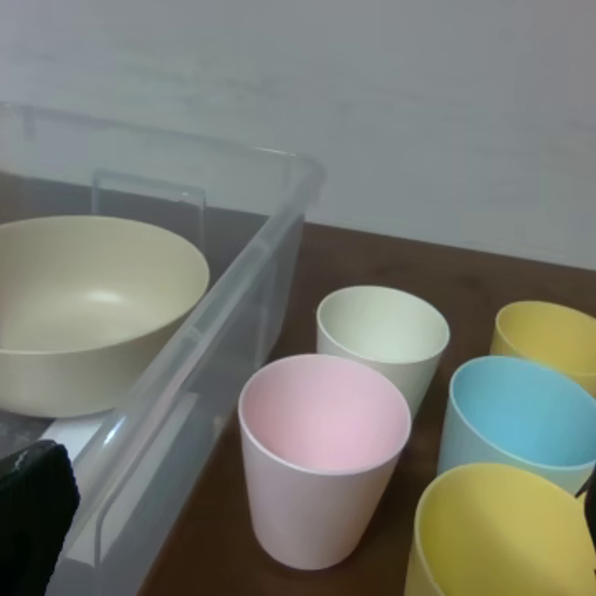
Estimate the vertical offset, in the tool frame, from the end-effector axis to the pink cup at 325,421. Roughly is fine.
Move 11cm down.
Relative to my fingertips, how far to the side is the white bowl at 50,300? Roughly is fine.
19cm to the left, roughly.
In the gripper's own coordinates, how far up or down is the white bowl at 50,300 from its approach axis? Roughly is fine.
It's 9cm down in the gripper's frame.
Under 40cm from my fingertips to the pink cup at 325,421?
Yes
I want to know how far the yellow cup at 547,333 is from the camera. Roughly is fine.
The yellow cup at 547,333 sits about 35cm away.
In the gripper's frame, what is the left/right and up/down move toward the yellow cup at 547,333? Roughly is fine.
Move 15cm to the right and 10cm down.
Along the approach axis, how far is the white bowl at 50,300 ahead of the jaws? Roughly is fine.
27cm from the fingertips.
